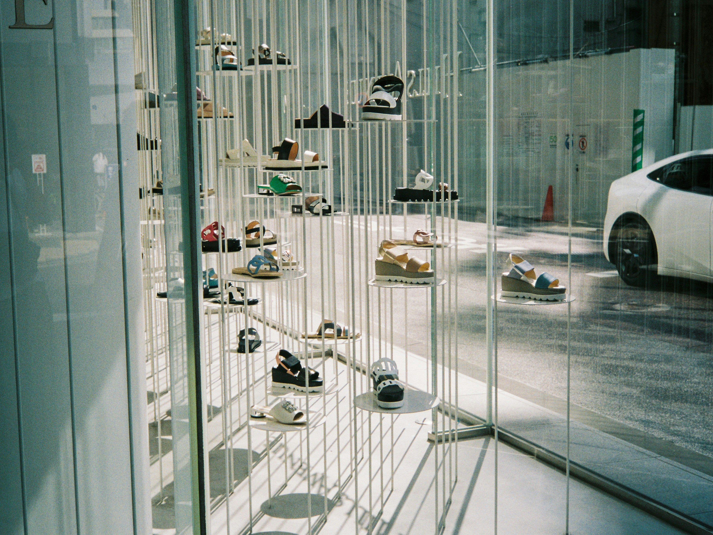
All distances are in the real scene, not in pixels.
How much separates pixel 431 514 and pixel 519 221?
167 centimetres

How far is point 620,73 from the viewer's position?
3.17 meters

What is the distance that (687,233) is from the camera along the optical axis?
2995 millimetres

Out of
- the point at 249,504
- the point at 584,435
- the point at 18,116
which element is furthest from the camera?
the point at 584,435

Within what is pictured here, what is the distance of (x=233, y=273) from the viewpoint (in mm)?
3215

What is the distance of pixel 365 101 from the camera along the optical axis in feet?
9.84

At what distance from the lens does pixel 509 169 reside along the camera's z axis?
3739 mm

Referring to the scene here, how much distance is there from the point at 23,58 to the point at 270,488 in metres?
2.40

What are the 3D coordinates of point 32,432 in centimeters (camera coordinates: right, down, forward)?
(-84, 43, 170)

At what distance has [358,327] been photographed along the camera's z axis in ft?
21.1

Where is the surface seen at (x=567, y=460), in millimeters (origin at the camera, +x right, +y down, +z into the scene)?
(827, 756, 2590)

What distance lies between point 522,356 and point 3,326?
3.10 m

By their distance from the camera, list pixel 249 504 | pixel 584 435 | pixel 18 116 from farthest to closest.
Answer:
pixel 584 435 > pixel 249 504 > pixel 18 116

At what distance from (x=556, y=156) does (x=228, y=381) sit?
8.48ft

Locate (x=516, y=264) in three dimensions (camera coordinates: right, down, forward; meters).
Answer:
(0.67, -0.01, 2.78)

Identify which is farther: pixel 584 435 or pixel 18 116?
pixel 584 435

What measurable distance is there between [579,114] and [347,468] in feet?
7.28

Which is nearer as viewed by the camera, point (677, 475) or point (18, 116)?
point (18, 116)

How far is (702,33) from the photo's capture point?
2813mm

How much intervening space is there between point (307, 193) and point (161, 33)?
3.56m

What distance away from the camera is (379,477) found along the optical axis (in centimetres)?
348

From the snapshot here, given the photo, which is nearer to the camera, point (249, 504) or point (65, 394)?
point (65, 394)

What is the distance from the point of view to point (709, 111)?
9.10ft
